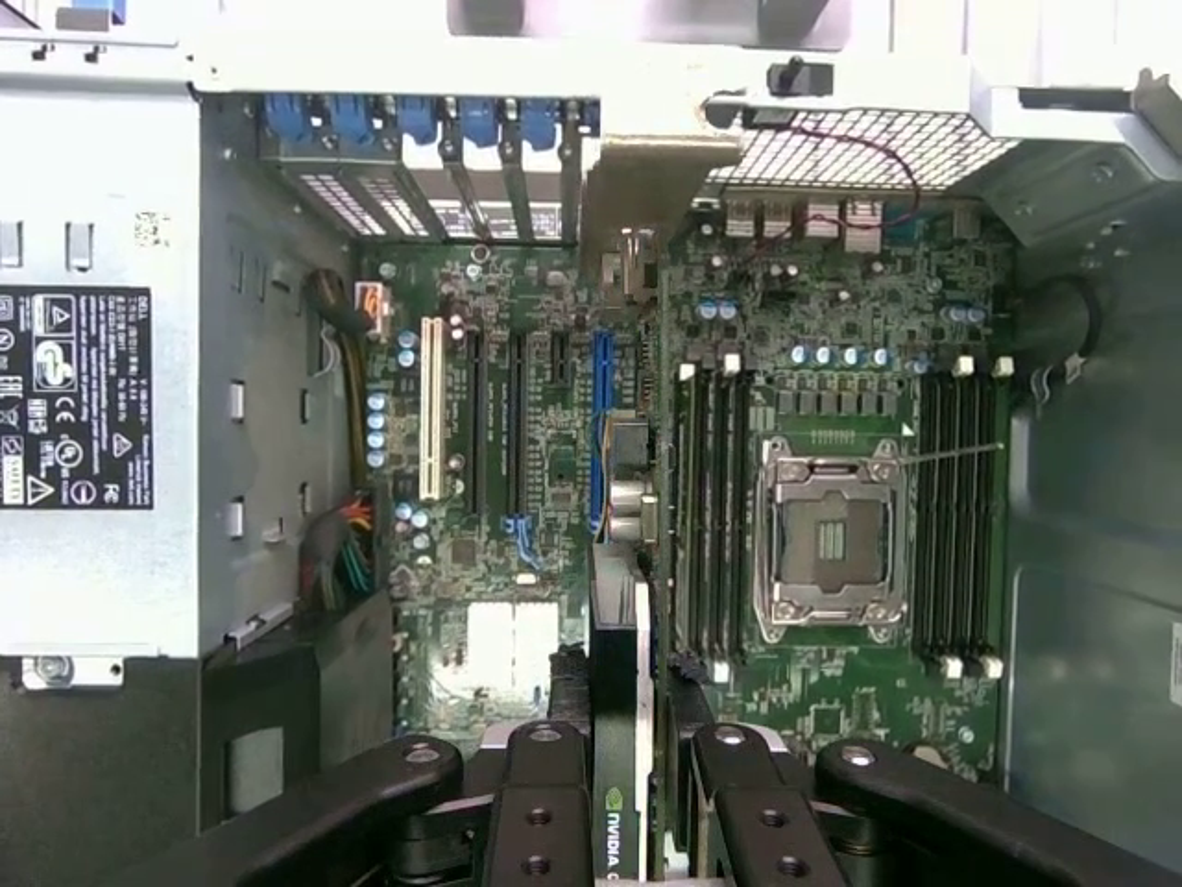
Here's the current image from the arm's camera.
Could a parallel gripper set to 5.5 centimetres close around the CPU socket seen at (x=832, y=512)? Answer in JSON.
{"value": false}

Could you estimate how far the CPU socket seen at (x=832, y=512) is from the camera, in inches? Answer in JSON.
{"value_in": 14}

